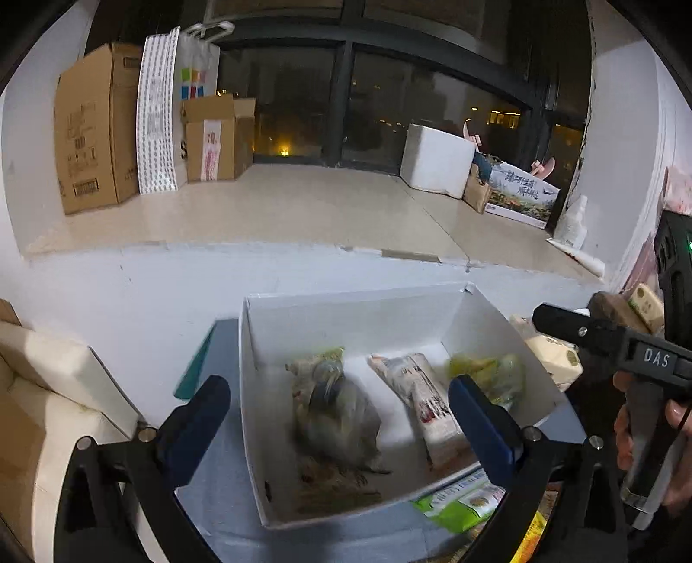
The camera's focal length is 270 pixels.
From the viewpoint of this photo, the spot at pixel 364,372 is 33cm away.
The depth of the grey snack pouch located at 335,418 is 24cm.
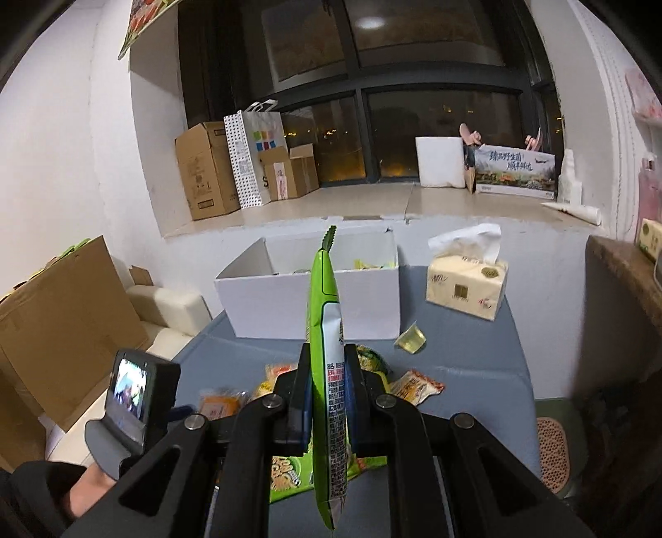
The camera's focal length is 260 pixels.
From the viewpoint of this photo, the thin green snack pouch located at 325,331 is 10cm away.
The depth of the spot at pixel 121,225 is 97cm.
